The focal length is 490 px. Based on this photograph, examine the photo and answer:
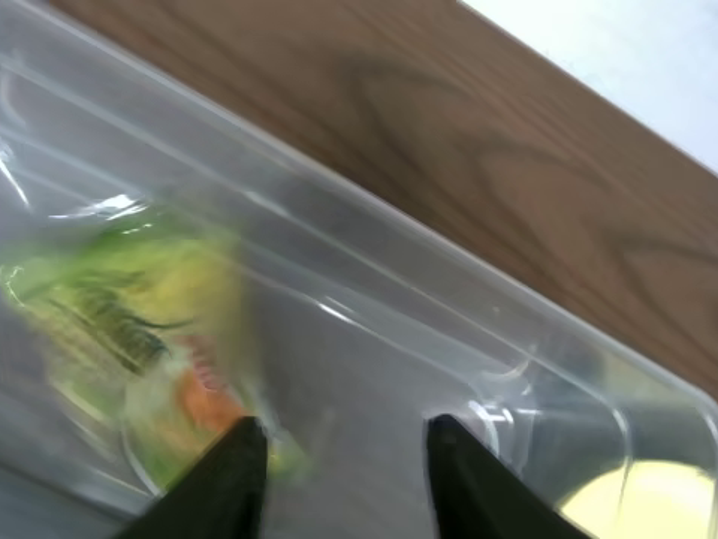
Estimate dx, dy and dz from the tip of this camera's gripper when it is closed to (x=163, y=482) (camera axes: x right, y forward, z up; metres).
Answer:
(-0.073, 0.093, -0.050)

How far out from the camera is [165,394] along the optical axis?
0.645 feet

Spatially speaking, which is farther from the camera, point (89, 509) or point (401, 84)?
point (401, 84)

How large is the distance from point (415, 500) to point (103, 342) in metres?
0.152

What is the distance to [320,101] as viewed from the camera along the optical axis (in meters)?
0.265

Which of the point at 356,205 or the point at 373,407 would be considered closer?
the point at 373,407

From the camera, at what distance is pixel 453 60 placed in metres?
0.305

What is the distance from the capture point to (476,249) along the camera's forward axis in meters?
0.273

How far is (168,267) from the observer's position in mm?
212

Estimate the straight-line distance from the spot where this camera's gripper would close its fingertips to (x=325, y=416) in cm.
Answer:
12.8

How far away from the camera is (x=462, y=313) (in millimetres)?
256

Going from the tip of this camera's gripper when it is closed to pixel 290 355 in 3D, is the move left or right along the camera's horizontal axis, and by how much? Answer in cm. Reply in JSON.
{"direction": "left", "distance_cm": 2.7}

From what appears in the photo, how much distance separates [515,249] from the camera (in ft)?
0.927

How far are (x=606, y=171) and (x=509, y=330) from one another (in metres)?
0.140

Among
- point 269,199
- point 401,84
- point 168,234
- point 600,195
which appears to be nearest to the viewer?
point 168,234

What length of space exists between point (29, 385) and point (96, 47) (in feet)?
0.526

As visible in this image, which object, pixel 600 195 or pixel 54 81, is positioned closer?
pixel 54 81

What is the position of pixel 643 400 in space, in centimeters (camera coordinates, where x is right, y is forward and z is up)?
(9.5, 16.5, -4.4)

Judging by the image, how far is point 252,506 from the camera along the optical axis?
0.088 meters

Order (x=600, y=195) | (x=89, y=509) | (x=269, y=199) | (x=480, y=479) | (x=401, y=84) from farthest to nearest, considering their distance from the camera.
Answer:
(x=600, y=195)
(x=401, y=84)
(x=269, y=199)
(x=89, y=509)
(x=480, y=479)

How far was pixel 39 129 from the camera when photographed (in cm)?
20.8

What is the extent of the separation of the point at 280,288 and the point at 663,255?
0.251m

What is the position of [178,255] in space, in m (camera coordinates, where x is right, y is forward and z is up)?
(-0.081, 0.215, 0.006)

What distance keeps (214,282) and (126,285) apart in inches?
1.45

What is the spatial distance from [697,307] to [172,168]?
0.327m

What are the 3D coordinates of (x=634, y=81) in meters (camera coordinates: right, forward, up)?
(0.179, 0.320, 0.122)

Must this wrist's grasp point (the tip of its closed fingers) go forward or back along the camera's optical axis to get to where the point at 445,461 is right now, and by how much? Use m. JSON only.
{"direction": "back", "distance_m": 0.021}
